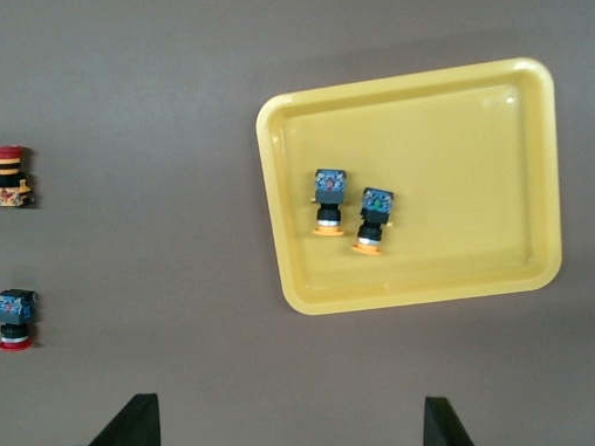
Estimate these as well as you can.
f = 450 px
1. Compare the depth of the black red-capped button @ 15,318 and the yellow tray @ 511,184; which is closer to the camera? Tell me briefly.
The yellow tray, I think.
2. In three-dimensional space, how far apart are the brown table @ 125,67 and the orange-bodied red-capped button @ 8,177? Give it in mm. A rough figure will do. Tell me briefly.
Roughly 201 mm.
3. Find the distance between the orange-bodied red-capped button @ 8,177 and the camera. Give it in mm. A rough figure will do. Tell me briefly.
Looks like 586 mm.
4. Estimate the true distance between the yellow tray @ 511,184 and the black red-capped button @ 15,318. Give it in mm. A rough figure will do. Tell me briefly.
About 654 mm, straight-line.
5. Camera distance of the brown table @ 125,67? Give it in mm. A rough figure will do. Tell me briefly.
Roughly 571 mm from the viewpoint.
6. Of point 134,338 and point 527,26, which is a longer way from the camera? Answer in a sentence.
The more distant is point 134,338.
